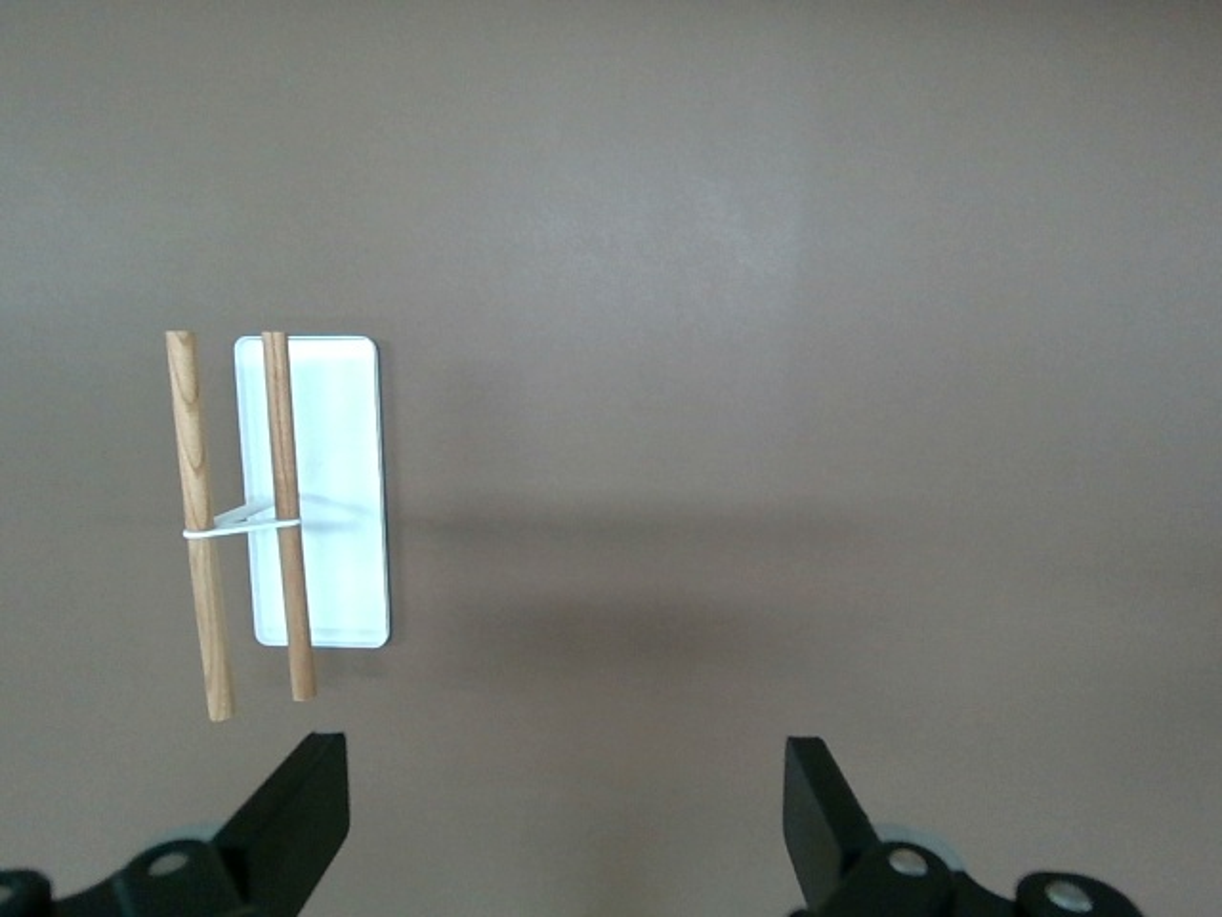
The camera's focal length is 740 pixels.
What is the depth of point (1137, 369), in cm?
52.2
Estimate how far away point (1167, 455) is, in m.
0.530
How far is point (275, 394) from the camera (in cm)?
45.1
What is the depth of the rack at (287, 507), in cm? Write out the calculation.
Actual span: about 23.6 cm
Opposite edges: (269, 333), (303, 700)
Span in the image = sqrt((303 - 269)^2 + (700 - 333)^2) = 369 px
Distance from the camera = focal length * actual span / span in the image = 740 * 23.6 / 369 = 47.3 cm
